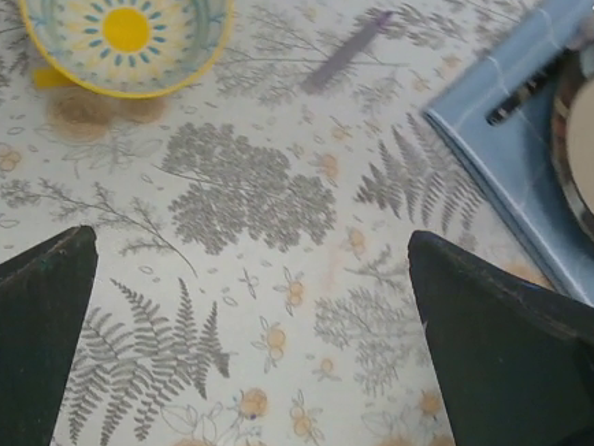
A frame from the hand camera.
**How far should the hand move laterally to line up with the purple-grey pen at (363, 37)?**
My estimate is 3.3 inches to the right.

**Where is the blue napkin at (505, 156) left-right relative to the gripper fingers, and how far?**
Should be 8.2 inches to the right.

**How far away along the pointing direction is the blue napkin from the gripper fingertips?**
Something like 8.7 inches.

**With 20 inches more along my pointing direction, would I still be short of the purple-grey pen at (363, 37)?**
No.

